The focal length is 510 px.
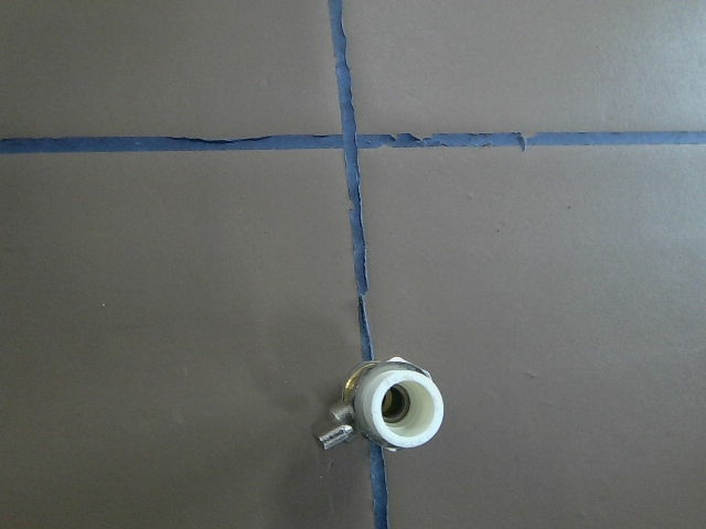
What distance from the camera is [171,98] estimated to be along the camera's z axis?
330 mm

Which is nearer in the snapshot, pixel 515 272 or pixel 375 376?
pixel 375 376

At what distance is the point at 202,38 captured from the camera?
0.341 m

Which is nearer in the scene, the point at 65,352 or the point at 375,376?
the point at 375,376

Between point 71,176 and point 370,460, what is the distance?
0.249m

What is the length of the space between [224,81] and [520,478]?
32.0cm

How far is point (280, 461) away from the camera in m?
0.301

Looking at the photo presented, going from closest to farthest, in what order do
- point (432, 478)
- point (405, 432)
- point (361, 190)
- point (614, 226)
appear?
point (405, 432), point (432, 478), point (361, 190), point (614, 226)

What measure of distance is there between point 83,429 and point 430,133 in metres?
0.284

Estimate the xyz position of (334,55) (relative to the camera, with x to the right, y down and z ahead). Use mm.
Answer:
(-13, -147, 356)

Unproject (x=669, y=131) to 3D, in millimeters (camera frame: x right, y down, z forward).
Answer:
(242, -104, 393)

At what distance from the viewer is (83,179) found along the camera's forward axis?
1.021 feet

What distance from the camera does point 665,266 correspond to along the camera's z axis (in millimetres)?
371

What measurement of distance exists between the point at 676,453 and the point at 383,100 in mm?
313

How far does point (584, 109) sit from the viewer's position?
383 mm

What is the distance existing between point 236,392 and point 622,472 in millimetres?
256

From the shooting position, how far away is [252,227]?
324 millimetres

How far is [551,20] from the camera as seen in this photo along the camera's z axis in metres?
0.393

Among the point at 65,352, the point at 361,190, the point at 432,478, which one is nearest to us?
the point at 65,352

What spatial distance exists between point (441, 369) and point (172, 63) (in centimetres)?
26.4

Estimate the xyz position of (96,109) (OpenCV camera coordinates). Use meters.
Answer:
(-0.161, -0.099, 0.320)

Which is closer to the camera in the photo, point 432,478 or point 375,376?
point 375,376

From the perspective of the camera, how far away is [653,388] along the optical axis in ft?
1.153
